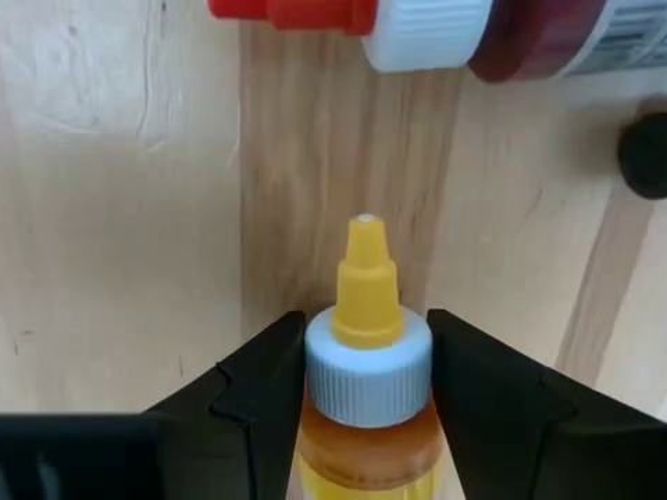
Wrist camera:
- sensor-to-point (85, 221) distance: 0.095 m.
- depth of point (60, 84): 0.083 m.
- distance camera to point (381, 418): 0.089 m.
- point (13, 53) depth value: 0.080 m.
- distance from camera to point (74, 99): 0.085 m.
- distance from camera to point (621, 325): 0.131 m.
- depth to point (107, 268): 0.099 m.
